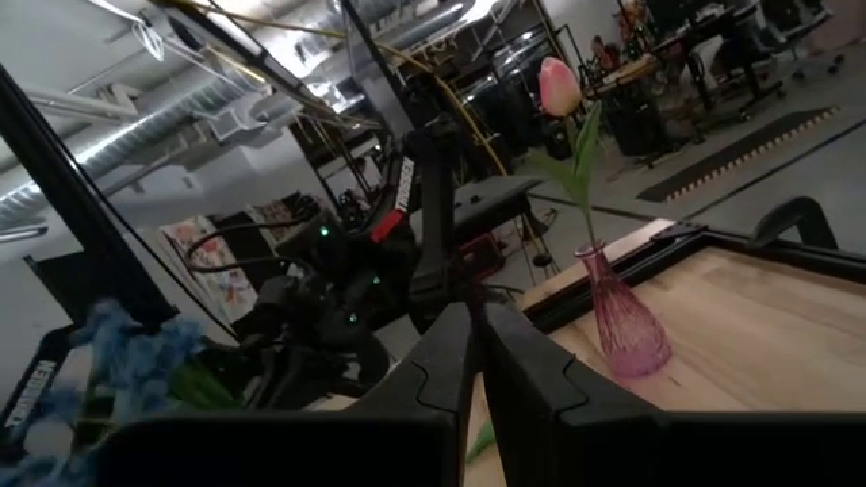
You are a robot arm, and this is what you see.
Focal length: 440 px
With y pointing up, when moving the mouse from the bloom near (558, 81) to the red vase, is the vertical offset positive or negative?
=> Negative
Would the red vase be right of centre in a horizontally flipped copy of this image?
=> No
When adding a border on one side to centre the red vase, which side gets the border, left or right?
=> Right
